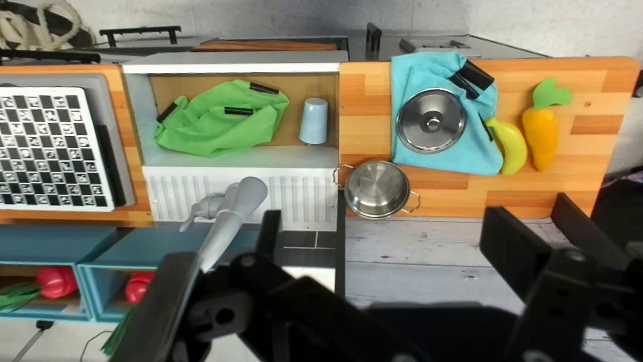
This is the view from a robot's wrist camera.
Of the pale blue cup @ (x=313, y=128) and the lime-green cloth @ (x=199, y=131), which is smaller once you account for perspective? The pale blue cup
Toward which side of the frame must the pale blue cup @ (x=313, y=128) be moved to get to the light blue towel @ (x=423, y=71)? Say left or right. Right
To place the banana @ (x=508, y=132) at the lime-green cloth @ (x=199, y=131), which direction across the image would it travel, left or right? Left
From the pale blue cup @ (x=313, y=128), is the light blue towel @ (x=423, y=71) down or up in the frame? Up
